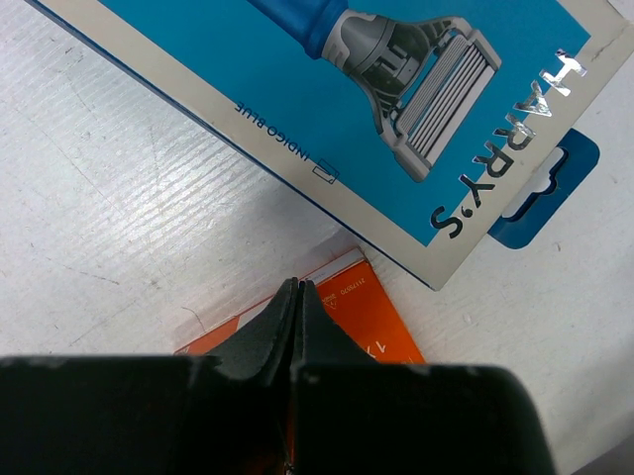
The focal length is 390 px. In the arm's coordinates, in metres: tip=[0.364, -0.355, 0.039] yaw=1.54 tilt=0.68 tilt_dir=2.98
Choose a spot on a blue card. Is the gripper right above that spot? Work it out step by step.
Blue card: at (298, 79)
Going straight down, the gripper lands at: (298, 267)
Error right in the picture ≈ -0.001 m
Error up in the picture ≈ 0.073 m
Picture right, in the arm's axes = (cos(yaw), sin(yaw)) = (cos(1.54), sin(1.54)) = (0.031, 1.000)
Picture up, in the arm's axes = (-sin(yaw), cos(yaw)) = (-1.000, 0.031)
Move = error right × picture right + error up × picture up = -0.001 × (0.031, 1.000) + 0.073 × (-1.000, 0.031) = (-0.073, 0.001) m
Goal = tip + move = (0.364, -0.355) + (-0.073, 0.001) = (0.291, -0.354) m
Distance to move = √((-0.073)² + 0.001²) = 0.073 m
Lined up (within 0.02 m)? 0.073 ≥ 0.02, so no
